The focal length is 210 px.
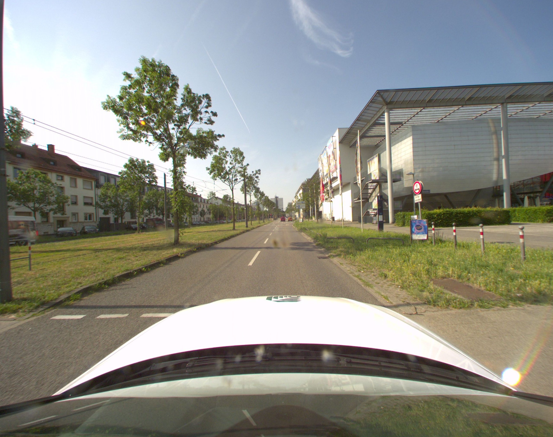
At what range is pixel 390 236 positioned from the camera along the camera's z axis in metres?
11.6

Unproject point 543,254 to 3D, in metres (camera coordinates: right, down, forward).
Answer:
(7.20, 0.95, 5.47)

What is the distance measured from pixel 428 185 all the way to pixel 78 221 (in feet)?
193

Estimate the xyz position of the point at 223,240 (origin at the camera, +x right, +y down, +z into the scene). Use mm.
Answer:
(-3609, 1518, 14508)

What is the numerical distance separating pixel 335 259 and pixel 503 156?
122 feet

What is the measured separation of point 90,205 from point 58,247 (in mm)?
36531

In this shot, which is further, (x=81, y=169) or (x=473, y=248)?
(x=81, y=169)

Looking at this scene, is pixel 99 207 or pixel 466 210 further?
pixel 99 207

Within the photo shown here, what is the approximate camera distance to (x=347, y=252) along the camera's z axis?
8062 mm

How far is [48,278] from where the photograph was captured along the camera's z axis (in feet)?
18.0

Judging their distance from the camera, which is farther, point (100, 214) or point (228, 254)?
point (100, 214)

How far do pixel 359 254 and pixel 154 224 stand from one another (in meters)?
47.5

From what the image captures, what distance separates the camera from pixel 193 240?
14.2m

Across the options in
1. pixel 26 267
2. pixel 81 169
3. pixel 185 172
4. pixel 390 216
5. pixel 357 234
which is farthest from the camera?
pixel 81 169

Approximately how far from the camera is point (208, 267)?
6.62 m

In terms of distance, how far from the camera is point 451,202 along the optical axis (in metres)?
37.6

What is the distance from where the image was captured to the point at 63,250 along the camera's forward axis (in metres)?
11.5

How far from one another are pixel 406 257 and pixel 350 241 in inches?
164

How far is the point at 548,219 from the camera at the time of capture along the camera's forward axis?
1781cm

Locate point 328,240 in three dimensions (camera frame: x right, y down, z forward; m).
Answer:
(2.94, 1.23, 11.62)

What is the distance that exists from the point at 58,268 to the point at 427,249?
12602 millimetres

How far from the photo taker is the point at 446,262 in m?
5.55

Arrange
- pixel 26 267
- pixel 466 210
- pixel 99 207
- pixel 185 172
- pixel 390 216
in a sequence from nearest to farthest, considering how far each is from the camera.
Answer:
1. pixel 26 267
2. pixel 185 172
3. pixel 466 210
4. pixel 390 216
5. pixel 99 207
